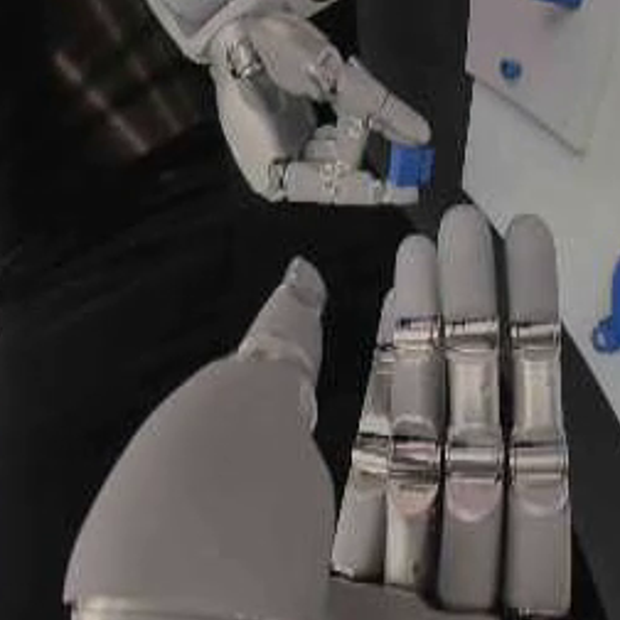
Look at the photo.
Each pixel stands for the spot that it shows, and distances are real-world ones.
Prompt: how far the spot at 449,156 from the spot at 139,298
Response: Estimated: 99.8 centimeters.

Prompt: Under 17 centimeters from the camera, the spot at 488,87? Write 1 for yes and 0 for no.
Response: 0

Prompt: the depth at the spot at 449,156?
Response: 38.4 centimeters, roughly.

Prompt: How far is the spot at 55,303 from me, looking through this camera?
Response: About 116.5 centimeters from the camera.

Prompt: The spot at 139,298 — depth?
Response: Its depth is about 105.0 centimeters.

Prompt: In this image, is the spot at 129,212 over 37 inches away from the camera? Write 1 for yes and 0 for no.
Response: 1

